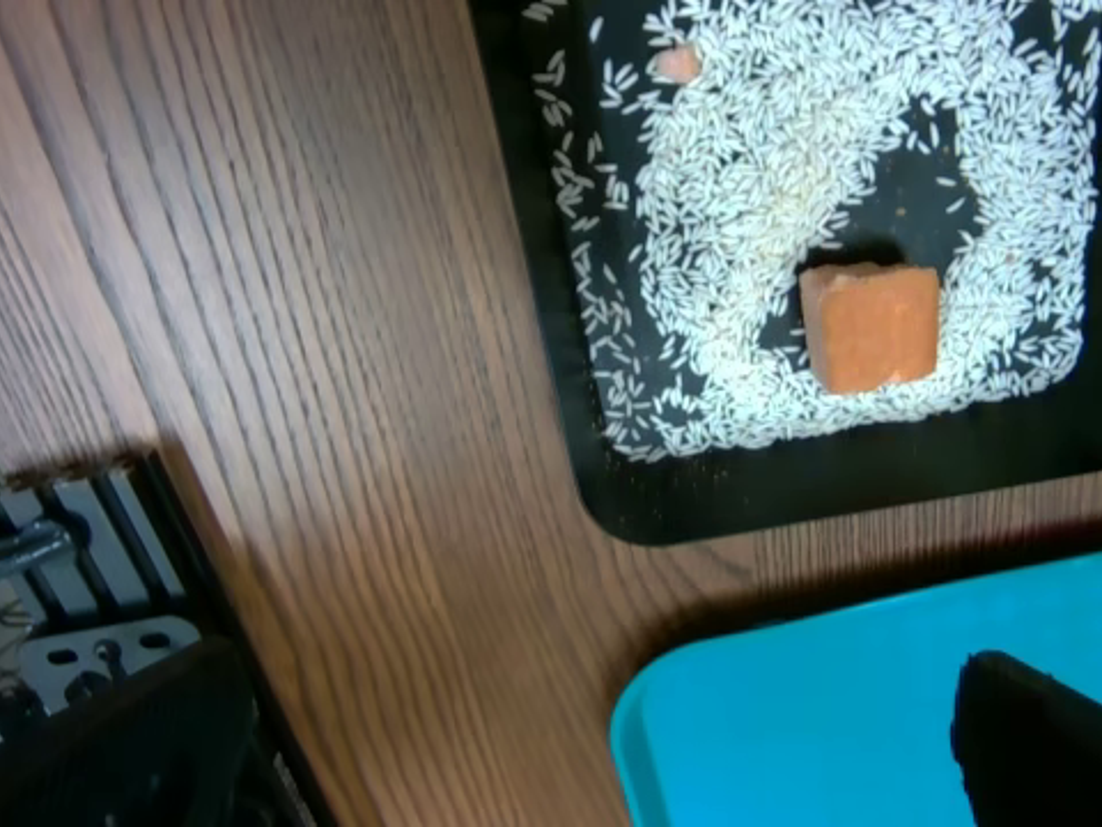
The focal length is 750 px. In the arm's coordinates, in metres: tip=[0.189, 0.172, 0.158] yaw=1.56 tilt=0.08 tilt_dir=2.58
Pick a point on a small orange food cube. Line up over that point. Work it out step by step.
Small orange food cube: pixel (868, 306)
Where the gripper would land: (583, 329)
Error right in the picture ≈ 0.085 m
Error up in the picture ≈ 0.014 m
Picture right, in the arm's axes = (cos(yaw), sin(yaw)) = (cos(1.56), sin(1.56)) = (0.011, 1.000)
Picture up, in the arm's axes = (-sin(yaw), cos(yaw)) = (-1.000, 0.011)
Move = error right × picture right + error up × picture up = 0.085 × (0.011, 1.000) + 0.014 × (-1.000, 0.011) = (-0.013, 0.085) m
Target = tip + move = (0.189, 0.172) + (-0.013, 0.085) = (0.176, 0.257) m
Distance to move = √((-0.013)² + 0.085²) = 0.086 m
Lined up to begin with (within 0.02 m)? 0.086 ≥ 0.02, so no
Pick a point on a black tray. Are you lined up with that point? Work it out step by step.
Black tray: pixel (1068, 433)
Where the gripper would land: (583, 329)
Error right in the picture ≈ 0.171 m
Error up in the picture ≈ -0.037 m
Picture right, in the arm's axes = (cos(yaw), sin(yaw)) = (cos(1.56), sin(1.56)) = (0.011, 1.000)
Picture up, in the arm's axes = (-sin(yaw), cos(yaw)) = (-1.000, 0.011)
Move = error right × picture right + error up × picture up = 0.171 × (0.011, 1.000) + (-0.037) × (-1.000, 0.011) = (0.039, 0.171) m
Target = tip + move = (0.189, 0.172) + (0.039, 0.171) = (0.228, 0.343) m
Distance to move = √(0.039² + 0.171²) = 0.175 m
Lined up (within 0.02 m)? 0.175 ≥ 0.02, so no
